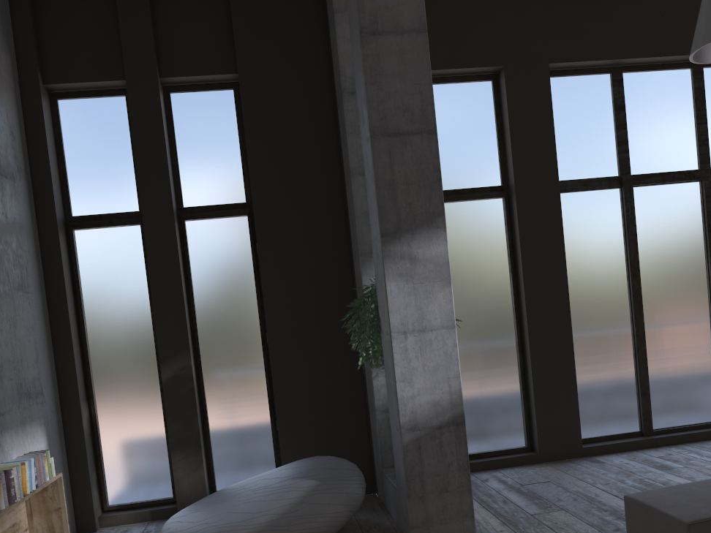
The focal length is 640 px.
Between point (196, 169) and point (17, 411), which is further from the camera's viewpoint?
point (196, 169)

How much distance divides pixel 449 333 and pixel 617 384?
345 centimetres

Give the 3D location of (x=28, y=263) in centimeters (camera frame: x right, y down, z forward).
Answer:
(-288, -2, 568)

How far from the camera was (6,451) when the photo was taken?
4.59 m

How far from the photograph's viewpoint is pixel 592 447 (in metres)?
6.88

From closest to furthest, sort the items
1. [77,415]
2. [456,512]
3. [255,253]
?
1. [456,512]
2. [77,415]
3. [255,253]

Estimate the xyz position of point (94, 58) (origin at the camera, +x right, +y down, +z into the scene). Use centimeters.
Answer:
(-248, -195, 642)

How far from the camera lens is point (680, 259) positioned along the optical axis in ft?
24.5

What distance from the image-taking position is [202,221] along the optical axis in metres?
6.59

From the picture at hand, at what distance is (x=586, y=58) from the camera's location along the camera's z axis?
731 centimetres

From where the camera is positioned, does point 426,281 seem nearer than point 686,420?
Yes

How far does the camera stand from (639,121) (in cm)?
755

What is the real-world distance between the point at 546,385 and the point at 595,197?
7.19ft

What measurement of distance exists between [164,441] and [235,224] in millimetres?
2323

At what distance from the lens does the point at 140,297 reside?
6.43 metres

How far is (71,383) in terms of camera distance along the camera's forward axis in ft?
19.5

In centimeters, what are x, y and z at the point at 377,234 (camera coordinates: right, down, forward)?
(16, -23, 489)

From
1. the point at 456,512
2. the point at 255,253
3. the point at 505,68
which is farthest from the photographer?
the point at 505,68

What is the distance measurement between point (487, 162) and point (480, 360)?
216cm

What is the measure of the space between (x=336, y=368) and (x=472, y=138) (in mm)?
2958

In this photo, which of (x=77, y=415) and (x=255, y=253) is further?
(x=255, y=253)

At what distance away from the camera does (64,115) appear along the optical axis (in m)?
6.53

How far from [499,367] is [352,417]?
1854mm
